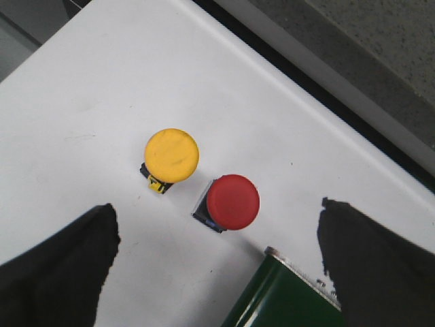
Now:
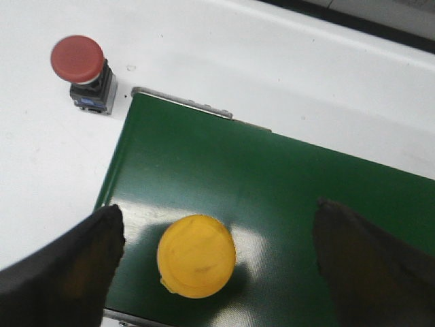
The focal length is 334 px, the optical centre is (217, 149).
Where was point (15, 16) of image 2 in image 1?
[163, 92]
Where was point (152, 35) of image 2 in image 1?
[282, 159]
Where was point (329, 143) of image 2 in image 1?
out of view
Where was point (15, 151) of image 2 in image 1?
hidden
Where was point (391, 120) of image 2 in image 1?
out of view
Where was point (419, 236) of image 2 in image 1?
out of view
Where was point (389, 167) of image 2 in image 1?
out of view
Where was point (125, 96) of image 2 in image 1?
hidden
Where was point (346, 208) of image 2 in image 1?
on the gripper
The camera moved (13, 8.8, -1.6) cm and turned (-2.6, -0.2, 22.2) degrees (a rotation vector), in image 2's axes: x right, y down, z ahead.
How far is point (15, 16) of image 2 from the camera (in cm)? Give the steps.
In image 1: (163, 92)
Lens distortion: small
Without the rotation = (163, 92) rotated by (2.6, 0.2, -22.2) degrees = (143, 101)
Parallax in x = 143 - 15 = 128 px
Pixels from centre = 143 - 217 = -74 px
Depth = (focal length * move right - pixels from centre * move ahead) / parallax = (334 * 13 - (-74) * (-1.6)) / 128 = (4342 - 118.4) / 128 = 4223.6 / 128 = 33.0 cm
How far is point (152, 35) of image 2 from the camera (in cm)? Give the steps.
In image 1: (282, 159)
Lens distortion: small
Without the rotation = (282, 159) rotated by (2.6, 0.2, -22.2) degrees = (279, 119)
Parallax in x = 279 - 152 = 127 px
Pixels from centre = 279 - 217 = 62 px
Depth = (focal length * move right - pixels from centre * move ahead) / parallax = (334 * 13 - 62 * (-1.6)) / 127 = (4342 - (-99.2)) / 127 = 4441.2 / 127 = 35.0 cm
